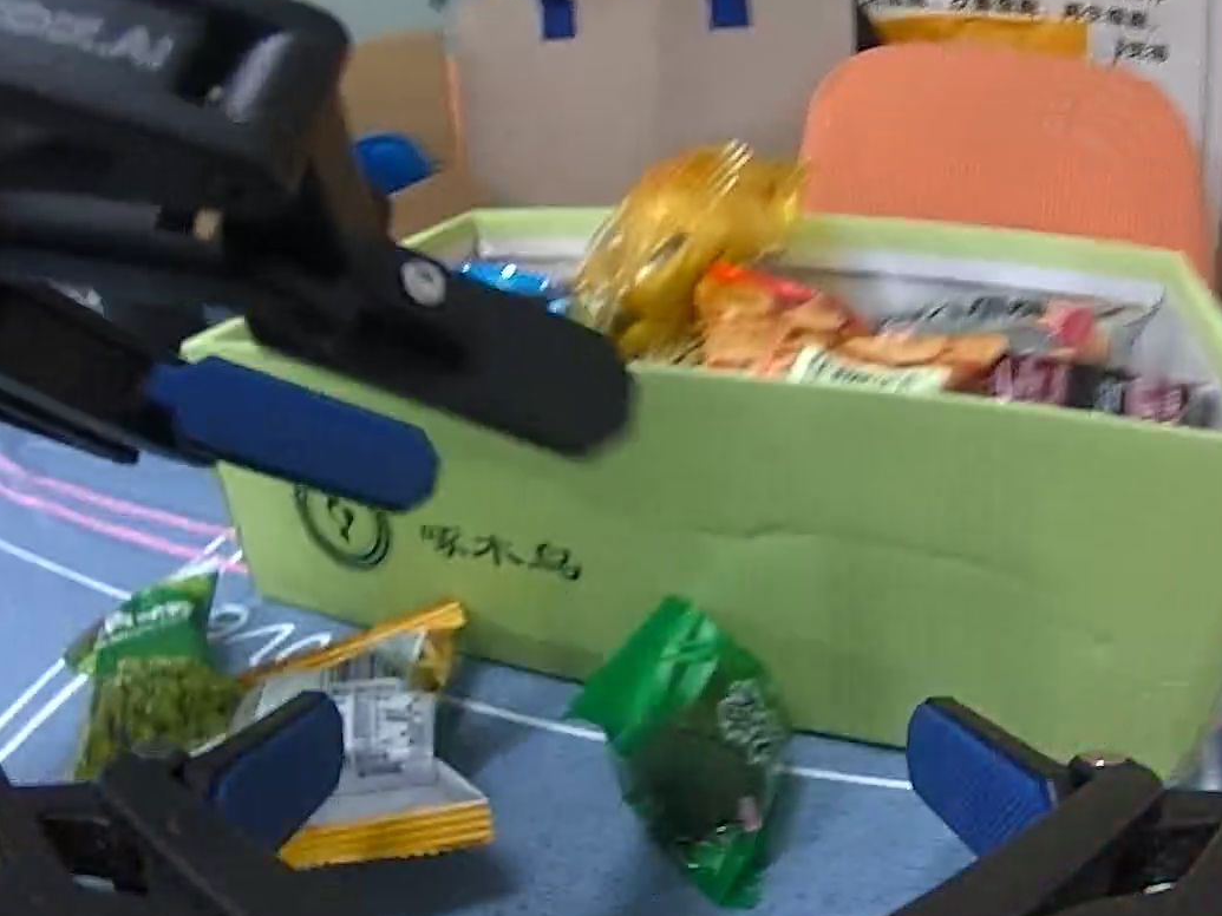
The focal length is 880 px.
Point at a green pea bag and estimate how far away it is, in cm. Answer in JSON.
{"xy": [692, 718], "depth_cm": 16.5}
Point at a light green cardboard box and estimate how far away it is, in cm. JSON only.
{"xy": [1078, 575], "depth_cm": 15.8}
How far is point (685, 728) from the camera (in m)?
0.164
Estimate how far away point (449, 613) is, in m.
0.231
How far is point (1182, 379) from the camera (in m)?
0.206
